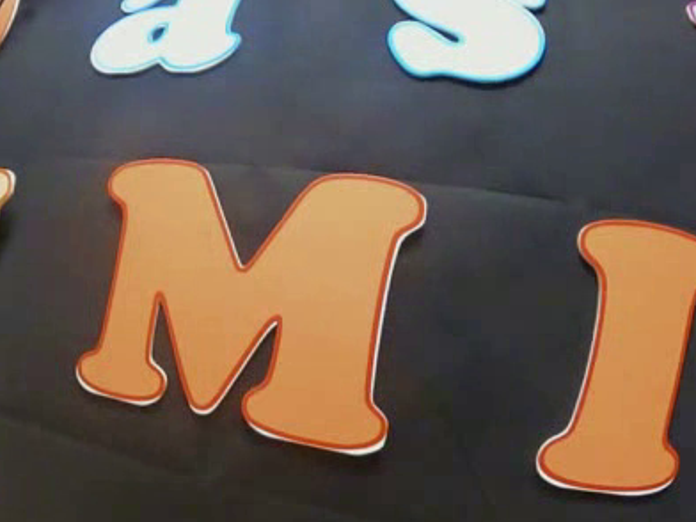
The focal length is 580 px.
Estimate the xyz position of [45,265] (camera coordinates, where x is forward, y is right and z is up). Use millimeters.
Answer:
(622, -349, 6)

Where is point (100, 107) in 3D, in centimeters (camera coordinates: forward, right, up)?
(65.2, -28.6, 22.6)

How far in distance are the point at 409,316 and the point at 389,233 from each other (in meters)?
0.087

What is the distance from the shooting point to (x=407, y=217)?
53.9 cm

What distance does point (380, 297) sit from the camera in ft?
1.739

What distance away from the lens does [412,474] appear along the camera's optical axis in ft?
1.634

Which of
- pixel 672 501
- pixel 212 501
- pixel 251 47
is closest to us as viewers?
pixel 672 501

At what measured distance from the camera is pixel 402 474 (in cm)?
50.0

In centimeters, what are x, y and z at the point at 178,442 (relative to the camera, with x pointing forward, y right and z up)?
(54.2, -16.7, -20.5)

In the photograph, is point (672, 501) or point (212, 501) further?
point (212, 501)

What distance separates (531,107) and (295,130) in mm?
236

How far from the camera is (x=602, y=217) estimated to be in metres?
0.508

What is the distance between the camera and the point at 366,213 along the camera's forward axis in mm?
547

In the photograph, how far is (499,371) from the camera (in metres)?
0.501

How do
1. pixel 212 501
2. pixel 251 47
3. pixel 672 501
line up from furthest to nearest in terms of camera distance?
pixel 251 47, pixel 212 501, pixel 672 501

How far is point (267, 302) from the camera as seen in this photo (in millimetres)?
550

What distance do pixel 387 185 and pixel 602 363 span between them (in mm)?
266

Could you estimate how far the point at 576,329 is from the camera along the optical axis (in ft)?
1.625

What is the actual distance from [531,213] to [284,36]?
33.9cm

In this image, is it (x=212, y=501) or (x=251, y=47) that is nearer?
(x=212, y=501)

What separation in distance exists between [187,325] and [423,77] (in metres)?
0.373

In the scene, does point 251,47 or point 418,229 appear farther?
point 251,47

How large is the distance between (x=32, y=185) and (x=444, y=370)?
542mm
